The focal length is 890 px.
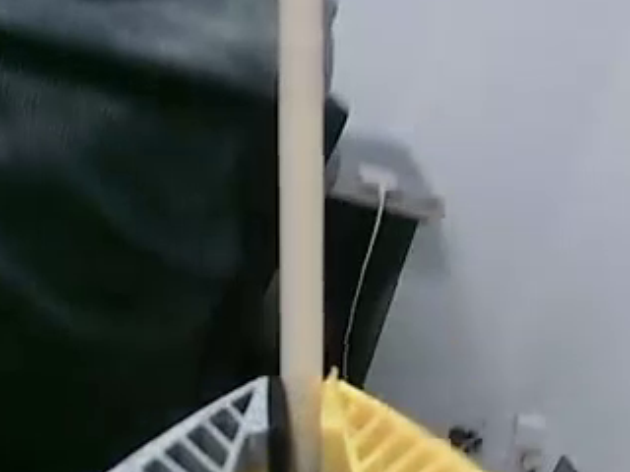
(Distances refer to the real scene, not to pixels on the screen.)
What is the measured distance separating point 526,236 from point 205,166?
94.5 cm

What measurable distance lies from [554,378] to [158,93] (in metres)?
0.947

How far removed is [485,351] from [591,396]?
0.319m

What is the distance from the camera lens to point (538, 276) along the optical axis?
5.067 feet

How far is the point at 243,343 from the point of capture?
0.847 meters

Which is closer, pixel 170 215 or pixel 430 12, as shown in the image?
pixel 170 215

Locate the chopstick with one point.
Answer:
[302, 130]

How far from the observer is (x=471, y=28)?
158.2cm

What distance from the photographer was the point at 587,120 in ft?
4.896

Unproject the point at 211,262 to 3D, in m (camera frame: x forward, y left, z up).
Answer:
(0.774, 0.089, -0.023)

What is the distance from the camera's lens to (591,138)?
146.0 centimetres

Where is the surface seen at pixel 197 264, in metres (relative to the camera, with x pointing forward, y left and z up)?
(0.768, 0.100, -0.025)

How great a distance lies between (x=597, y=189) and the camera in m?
1.418

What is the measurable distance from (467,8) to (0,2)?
1.052 m

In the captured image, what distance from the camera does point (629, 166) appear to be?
4.418ft

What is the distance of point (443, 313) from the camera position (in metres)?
1.674
